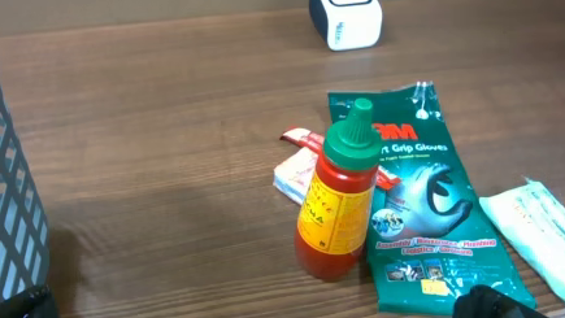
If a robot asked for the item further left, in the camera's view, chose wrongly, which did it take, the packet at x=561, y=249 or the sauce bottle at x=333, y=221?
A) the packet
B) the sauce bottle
A
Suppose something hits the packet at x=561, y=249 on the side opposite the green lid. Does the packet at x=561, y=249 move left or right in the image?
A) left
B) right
A
